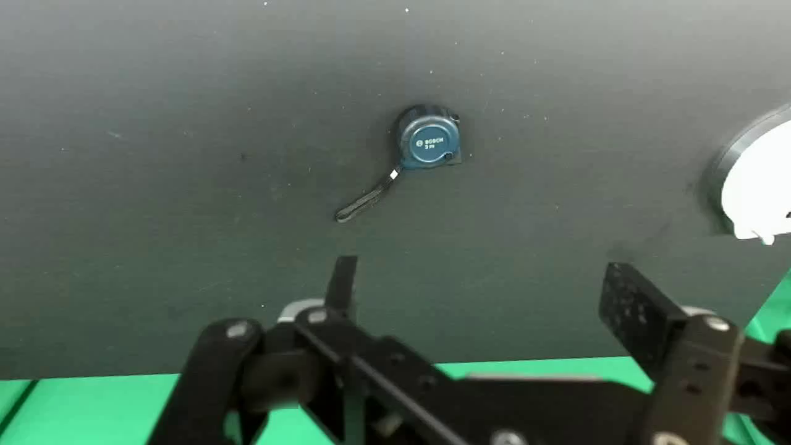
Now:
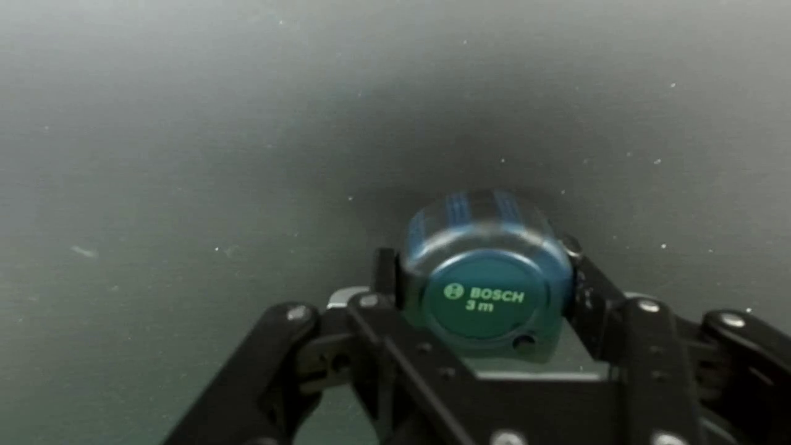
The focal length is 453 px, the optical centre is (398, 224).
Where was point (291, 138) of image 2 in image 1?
[219, 80]
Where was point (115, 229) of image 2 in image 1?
[131, 122]
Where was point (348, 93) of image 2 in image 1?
[244, 60]
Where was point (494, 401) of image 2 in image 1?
on the gripper
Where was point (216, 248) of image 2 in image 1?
[183, 132]
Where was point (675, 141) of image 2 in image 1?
[385, 85]
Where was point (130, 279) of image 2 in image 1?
[138, 148]
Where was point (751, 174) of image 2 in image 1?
[417, 100]
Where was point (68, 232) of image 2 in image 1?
[106, 123]
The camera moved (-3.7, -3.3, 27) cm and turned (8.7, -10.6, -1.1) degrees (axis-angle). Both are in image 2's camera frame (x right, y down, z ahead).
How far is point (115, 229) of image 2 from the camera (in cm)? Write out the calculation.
Match in image 1: (131, 122)
Lens distortion: small
With the camera's turn undone = (131, 122) rotated by (-8.7, 10.6, 1.1) degrees = (239, 194)
Disparity in x = 239 - 115 = 124 px
Pixels from centre = 239 - 398 = -159 px
Depth = (focal length * move right - pixels from centre * move ahead) / disparity = (453 * (-3.7) - (-159) * 27) / 124 = (-1676.1 - (-4293)) / 124 = 2616.9 / 124 = 21.1 cm
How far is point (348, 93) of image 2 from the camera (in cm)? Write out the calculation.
Match in image 1: (244, 60)
Lens distortion: small
With the camera's turn undone = (244, 60) rotated by (-8.7, 10.6, 1.1) degrees = (340, 138)
Disparity in y = 138 - 93 = 45 px
Pixels from centre = 138 - 224 = -86 px
Depth = (focal length * move down - pixels from centre * move ahead) / disparity = (453 * (-3.3) - (-86) * 27) / 45 = (-1494.9 - (-2322)) / 45 = 827.1 / 45 = 18.4 cm
